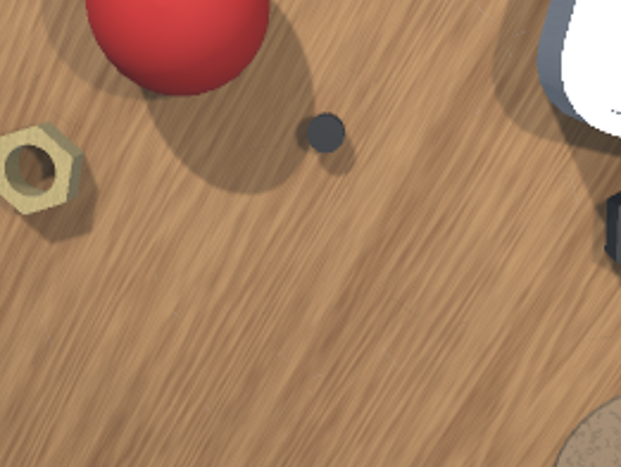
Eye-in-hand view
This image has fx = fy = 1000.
The picture puts the cap at pixel (x=327, y=132) at a depth of 40.4 cm.
In camera coordinates, the spot at pixel (x=182, y=446) has a depth of 44.8 cm.
The camera sees the ball at pixel (x=177, y=1) at a depth of 34.4 cm.
